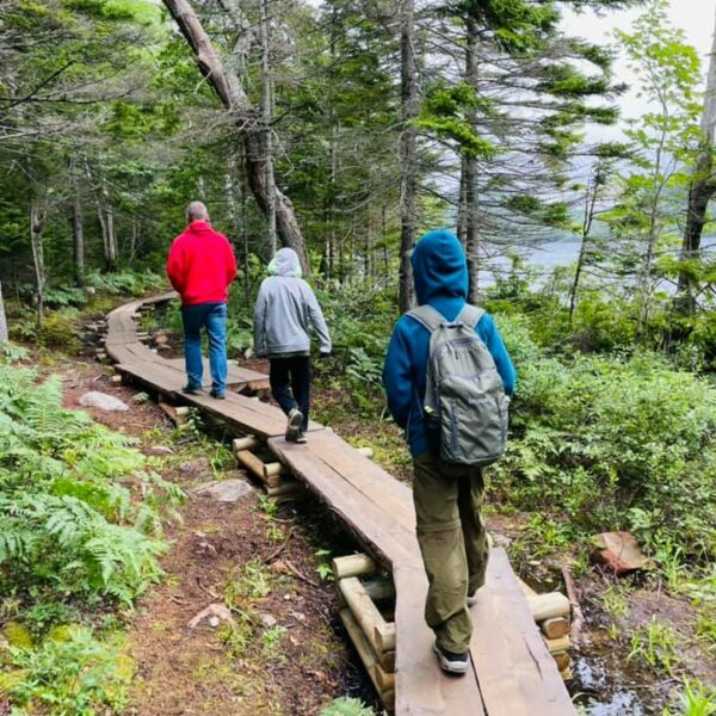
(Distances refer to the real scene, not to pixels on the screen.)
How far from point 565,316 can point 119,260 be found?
2063 cm

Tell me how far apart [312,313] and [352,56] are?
6.91 m

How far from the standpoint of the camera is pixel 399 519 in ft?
13.9

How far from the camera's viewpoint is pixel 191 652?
3205 millimetres

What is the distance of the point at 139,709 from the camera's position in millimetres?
2732

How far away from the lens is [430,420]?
2.71 meters

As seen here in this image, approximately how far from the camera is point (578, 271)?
13.3m

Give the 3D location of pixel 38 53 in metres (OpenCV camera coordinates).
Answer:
(-6.02, -5.75, 10.40)

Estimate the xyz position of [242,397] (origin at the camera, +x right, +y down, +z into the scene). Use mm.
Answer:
(-1578, 548, 7555)

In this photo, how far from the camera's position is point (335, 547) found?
15.5 ft

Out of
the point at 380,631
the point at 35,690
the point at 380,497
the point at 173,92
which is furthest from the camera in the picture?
the point at 173,92

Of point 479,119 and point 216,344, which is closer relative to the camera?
point 216,344

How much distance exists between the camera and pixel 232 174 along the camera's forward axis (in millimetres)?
13109

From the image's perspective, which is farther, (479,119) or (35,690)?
(479,119)

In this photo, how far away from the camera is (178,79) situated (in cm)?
1460

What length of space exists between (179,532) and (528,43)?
8420 millimetres

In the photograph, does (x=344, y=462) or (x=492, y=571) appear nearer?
(x=492, y=571)

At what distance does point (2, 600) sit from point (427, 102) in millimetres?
7541

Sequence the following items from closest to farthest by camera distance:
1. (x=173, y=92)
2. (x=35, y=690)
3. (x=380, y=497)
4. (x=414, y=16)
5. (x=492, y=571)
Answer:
(x=35, y=690) → (x=492, y=571) → (x=380, y=497) → (x=414, y=16) → (x=173, y=92)

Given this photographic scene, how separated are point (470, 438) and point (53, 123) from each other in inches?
345

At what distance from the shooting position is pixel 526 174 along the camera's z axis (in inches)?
464

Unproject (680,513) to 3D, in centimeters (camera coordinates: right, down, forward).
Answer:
(312, 150, 532)

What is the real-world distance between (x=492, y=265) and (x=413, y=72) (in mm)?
5431
